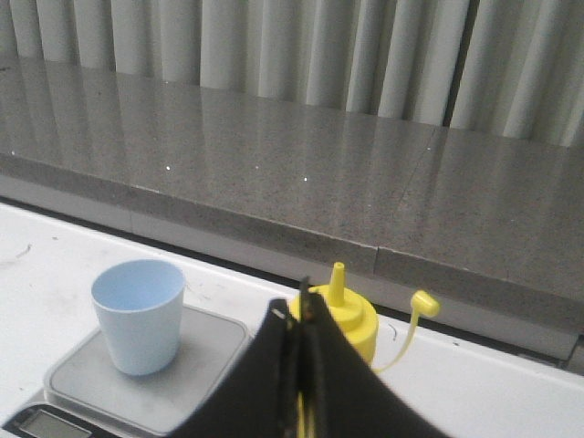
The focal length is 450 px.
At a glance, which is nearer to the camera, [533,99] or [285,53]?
[533,99]

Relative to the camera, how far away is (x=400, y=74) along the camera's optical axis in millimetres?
1064

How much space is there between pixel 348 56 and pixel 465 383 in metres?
0.855

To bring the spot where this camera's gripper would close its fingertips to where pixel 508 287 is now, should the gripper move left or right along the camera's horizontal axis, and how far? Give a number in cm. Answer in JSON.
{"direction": "right", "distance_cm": 23.1}

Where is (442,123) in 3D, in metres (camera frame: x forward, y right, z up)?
(1.074, 0.364, 0.202)

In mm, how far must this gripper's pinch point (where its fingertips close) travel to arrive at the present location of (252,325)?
423

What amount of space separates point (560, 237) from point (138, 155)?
0.623m

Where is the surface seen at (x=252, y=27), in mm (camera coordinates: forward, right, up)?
(1170, -96, 468)

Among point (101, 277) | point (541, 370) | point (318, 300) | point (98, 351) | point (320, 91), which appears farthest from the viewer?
point (320, 91)

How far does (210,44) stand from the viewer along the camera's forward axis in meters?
1.203

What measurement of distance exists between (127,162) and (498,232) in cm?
54.1

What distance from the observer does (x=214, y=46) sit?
1.202 meters

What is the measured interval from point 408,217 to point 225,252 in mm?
252

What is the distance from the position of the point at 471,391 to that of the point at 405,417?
0.458 meters

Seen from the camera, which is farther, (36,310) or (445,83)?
(445,83)

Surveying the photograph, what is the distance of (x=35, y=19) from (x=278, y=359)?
1641 millimetres

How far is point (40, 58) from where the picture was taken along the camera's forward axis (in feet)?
4.692

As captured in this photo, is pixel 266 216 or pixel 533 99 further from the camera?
pixel 533 99

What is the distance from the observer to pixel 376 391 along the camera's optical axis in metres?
0.072

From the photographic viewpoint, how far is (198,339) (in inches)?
17.32

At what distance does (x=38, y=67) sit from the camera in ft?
4.220

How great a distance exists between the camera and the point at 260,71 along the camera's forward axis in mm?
1180

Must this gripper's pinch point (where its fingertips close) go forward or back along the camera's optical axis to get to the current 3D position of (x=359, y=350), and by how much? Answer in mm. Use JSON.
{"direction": "forward", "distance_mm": 161}

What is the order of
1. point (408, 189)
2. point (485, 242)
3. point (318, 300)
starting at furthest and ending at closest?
1. point (408, 189)
2. point (485, 242)
3. point (318, 300)

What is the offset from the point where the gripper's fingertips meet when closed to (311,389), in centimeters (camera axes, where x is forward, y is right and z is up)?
(-3.6, 0.1, 0.0)

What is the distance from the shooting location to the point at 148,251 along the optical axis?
25.64 inches

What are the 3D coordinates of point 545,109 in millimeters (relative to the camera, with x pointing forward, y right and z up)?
(998, 563, 219)
